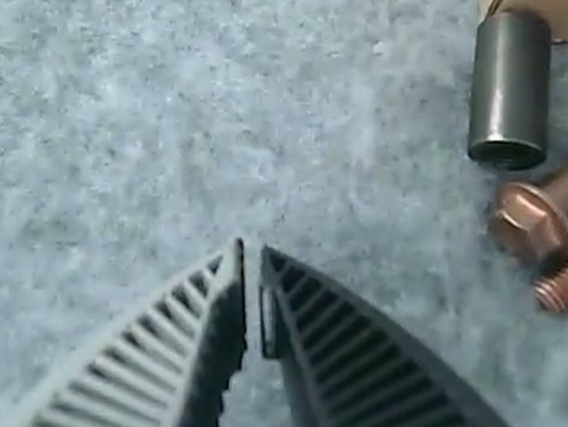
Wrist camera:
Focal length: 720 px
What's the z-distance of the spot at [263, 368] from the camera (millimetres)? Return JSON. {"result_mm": 149}
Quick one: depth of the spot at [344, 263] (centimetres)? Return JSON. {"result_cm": 15.9}
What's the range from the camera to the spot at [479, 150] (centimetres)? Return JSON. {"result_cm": 15.9}
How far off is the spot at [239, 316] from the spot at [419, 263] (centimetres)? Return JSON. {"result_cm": 5.5}
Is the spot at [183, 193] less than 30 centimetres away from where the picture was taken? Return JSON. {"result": true}
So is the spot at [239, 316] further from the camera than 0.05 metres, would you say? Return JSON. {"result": true}
